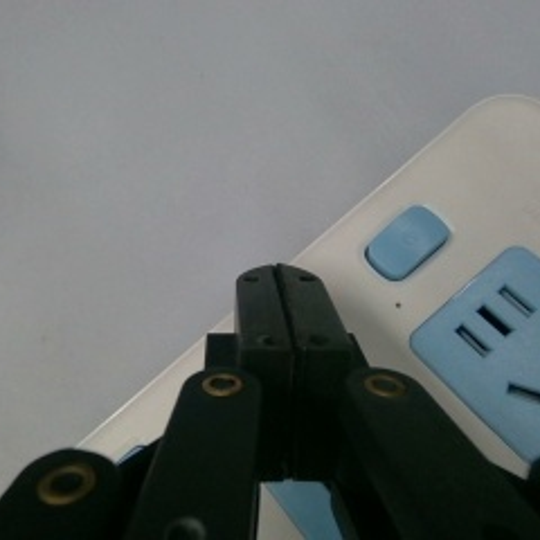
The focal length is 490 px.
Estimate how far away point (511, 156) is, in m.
0.114
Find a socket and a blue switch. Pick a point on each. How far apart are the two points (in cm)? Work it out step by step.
Socket: pixel (534, 354), depth: about 9.8 cm
Blue switch: pixel (415, 235), depth: about 11.2 cm
Gap in the image plane: about 3.2 cm
Depth gap = 11.2 - 9.8 = 1.4 cm
Distance = sqrt(gap in the image plane^2 + depth gap^2) = sqrt(3.2^2 + 1.4^2) = 3.5 cm
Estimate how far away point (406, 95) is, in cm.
15.8
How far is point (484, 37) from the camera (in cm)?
15.9
